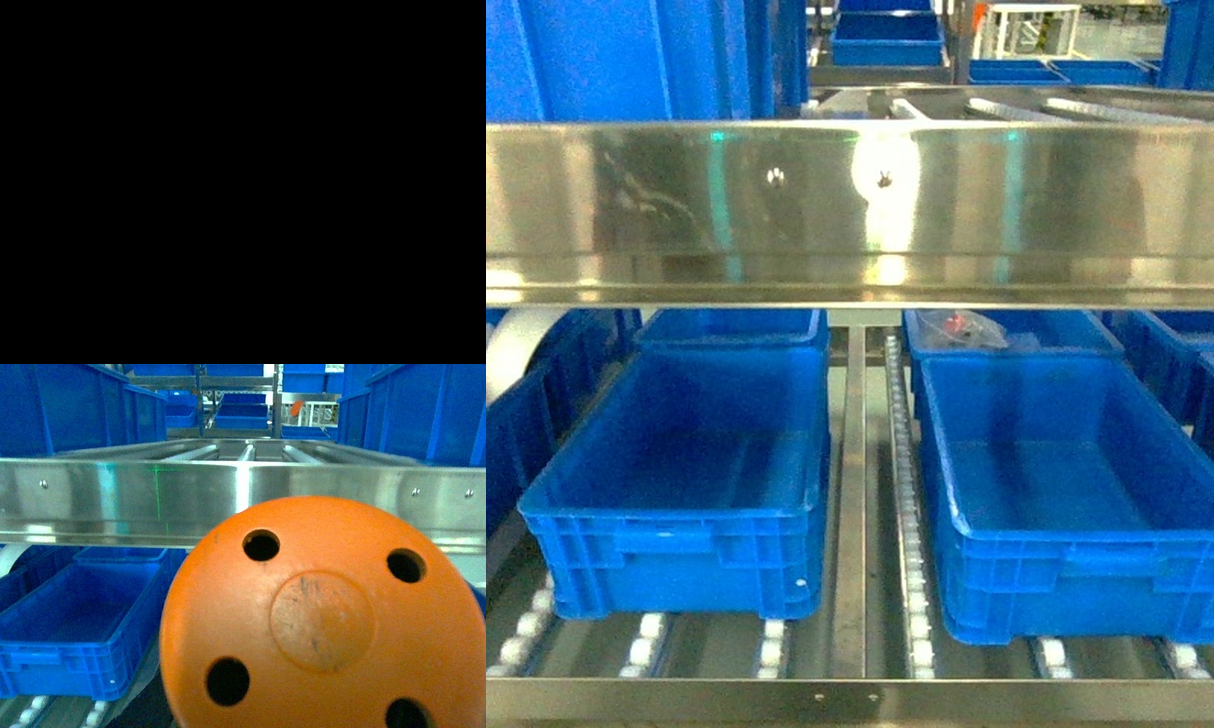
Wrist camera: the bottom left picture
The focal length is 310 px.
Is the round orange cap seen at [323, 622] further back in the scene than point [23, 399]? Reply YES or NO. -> NO
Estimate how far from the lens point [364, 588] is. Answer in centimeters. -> Approximately 6.6 cm
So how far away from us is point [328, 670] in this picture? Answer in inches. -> Approximately 2.4 in
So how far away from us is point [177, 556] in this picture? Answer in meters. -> Approximately 1.229 m
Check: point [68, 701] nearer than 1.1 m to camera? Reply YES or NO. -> YES
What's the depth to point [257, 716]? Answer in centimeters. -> Approximately 5.9 cm
